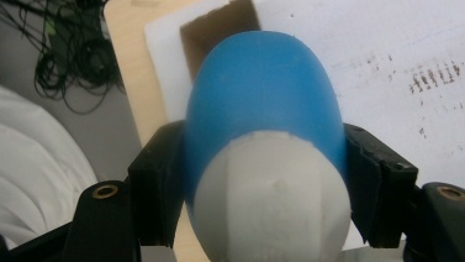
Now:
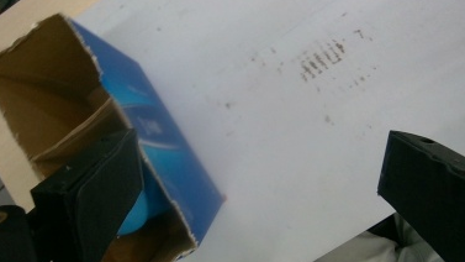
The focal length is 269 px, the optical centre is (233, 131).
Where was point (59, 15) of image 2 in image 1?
out of view
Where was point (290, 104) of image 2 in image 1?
[391, 109]
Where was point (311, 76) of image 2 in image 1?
[419, 89]
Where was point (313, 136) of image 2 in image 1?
[403, 142]
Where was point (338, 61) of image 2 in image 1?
[450, 82]
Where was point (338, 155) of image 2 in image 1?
[421, 164]
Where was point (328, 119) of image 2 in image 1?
[422, 131]
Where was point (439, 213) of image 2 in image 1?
on the gripper
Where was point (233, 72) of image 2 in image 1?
[347, 68]
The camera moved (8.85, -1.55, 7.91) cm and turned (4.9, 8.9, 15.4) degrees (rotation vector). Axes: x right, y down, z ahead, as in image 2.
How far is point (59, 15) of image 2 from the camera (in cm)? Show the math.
Match in image 1: out of view, so can't triangulate
Depth ≈ 24.2 cm
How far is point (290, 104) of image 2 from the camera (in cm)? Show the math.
Match in image 1: (391, 109)
Lens distortion: small
Corrected for the turn = (391, 109) rotated by (-4.9, -8.9, -15.4) degrees = (331, 100)
Parallax in x = 331 - 290 = 41 px
Pixels from centre = 331 - 233 = 98 px
Depth = (focal length × move right - pixels from centre × move ahead) / parallax = (269 × 8.85 - 98 × 7.91) / 41 = (2380.65 - 775.18) / 41 = 1605.47 / 41 = 39.2 cm
